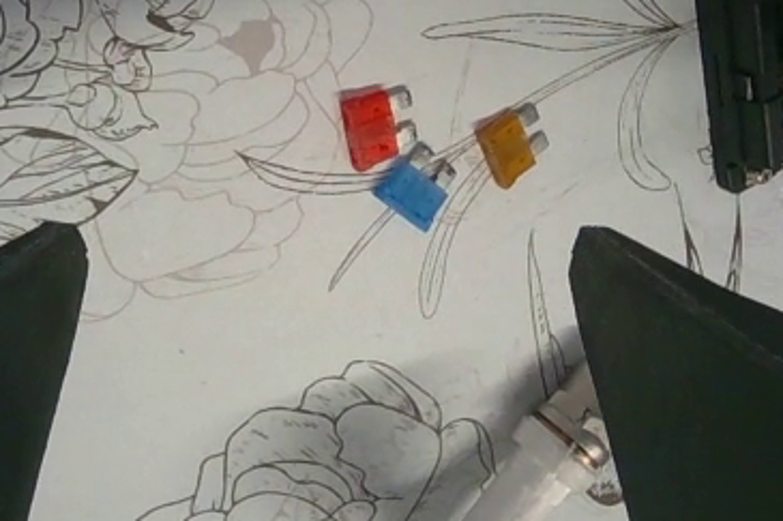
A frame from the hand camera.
Operator: Is the blue fuse near (412, 191) on the left or right of the gripper as seen in the photo?
[A] left [B] right
Robot: [B] right
Operator: Please report the distance between the fingertips and the yellow fuse near (509, 142).
[A] 10 centimeters [B] 16 centimeters
Robot: [A] 10 centimeters
Operator: The red blade fuse near (374, 136) is to the right of the end effector, true?
[A] No [B] Yes
Robot: [B] Yes
Operator: How far forward, along the gripper's axis, is the red blade fuse near (374, 136) from the tips of the jaws?
[A] 6 centimeters [B] 11 centimeters
Robot: [A] 6 centimeters
